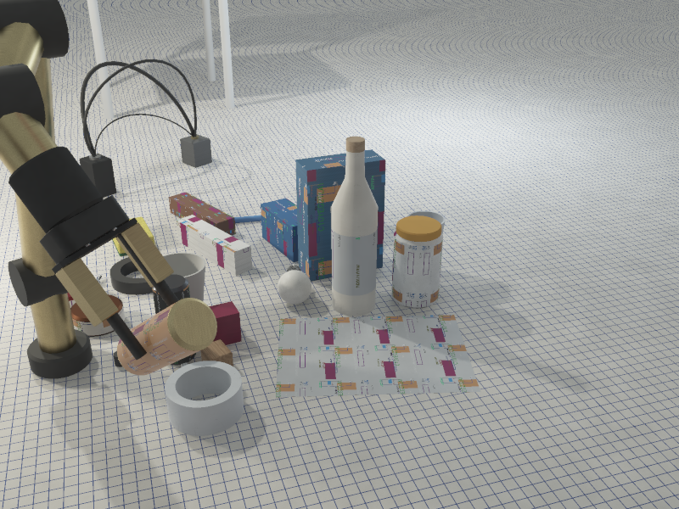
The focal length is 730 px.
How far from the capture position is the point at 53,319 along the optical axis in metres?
1.054

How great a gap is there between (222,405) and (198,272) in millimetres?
277

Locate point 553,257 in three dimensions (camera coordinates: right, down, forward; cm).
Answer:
(42.2, 0.6, 142.9)

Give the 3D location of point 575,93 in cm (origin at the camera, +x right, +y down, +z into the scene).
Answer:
(82.3, -56.0, 252.6)

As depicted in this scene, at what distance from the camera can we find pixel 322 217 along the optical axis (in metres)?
1.293

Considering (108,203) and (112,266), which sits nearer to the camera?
(108,203)

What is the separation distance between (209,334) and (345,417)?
1.164ft

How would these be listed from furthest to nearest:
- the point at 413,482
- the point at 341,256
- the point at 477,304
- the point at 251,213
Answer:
the point at 251,213, the point at 477,304, the point at 341,256, the point at 413,482

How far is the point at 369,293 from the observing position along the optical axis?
122.8cm

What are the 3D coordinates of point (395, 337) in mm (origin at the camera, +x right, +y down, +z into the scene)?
(90, 134, 1179)

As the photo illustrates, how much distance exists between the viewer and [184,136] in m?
2.106

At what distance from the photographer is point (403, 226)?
1216 mm

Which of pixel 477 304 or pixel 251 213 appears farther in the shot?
pixel 251 213

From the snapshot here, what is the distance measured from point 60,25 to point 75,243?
0.262 meters

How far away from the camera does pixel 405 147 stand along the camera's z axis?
6.626 ft

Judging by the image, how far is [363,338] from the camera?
117.5 cm

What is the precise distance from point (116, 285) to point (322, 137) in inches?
37.58

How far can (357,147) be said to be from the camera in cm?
112.3

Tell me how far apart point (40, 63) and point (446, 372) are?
2.274ft

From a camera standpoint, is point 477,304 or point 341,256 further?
point 477,304

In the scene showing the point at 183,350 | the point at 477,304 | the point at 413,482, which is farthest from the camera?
the point at 477,304

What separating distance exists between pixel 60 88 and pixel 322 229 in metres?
1.694

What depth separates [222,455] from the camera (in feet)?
3.072
